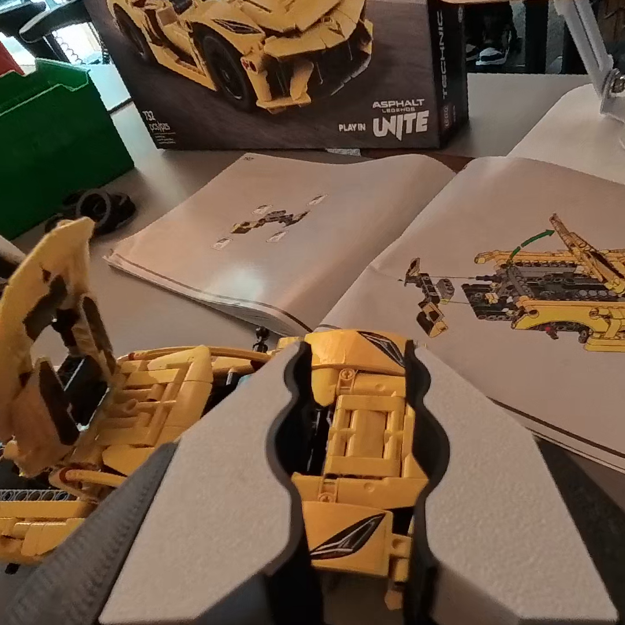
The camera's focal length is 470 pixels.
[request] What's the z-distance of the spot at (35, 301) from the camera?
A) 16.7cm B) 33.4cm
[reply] A
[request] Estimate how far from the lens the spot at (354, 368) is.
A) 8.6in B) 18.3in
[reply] A
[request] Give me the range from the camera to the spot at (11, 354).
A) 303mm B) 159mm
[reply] B
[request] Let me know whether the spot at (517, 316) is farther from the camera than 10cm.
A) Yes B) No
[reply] A
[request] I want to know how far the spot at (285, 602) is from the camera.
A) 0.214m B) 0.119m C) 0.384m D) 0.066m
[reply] D
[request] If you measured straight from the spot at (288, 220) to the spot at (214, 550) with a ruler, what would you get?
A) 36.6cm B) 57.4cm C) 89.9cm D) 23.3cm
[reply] A
